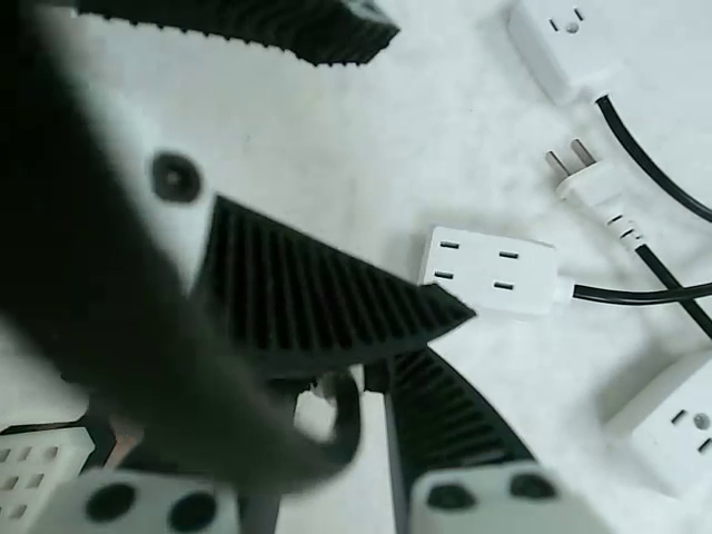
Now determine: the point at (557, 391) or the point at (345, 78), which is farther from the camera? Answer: I think the point at (345, 78).
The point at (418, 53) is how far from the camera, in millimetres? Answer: The depth is 238 mm.
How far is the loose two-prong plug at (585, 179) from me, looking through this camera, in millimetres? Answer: It's about 205 mm away.
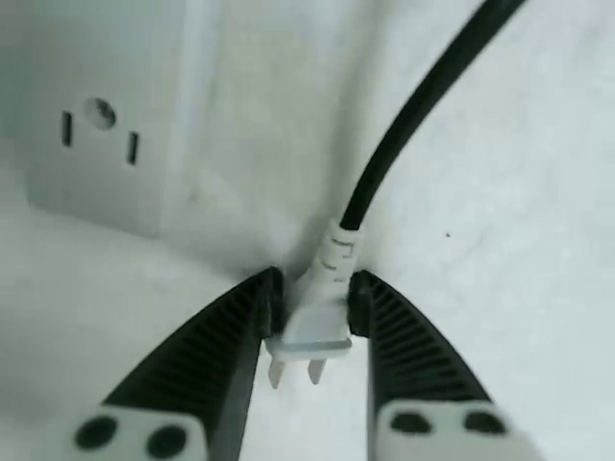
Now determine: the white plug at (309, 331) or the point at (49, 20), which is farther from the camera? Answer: I think the white plug at (309, 331).
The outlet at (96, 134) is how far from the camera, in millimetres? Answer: The depth is 92 mm.
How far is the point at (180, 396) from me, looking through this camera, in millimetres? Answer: It's about 84 mm away.
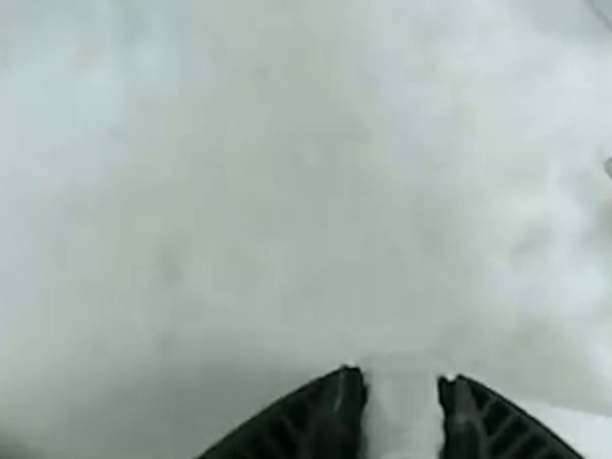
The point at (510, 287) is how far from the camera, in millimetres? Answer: The depth is 165 mm.
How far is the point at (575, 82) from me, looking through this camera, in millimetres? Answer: It's about 174 mm away.
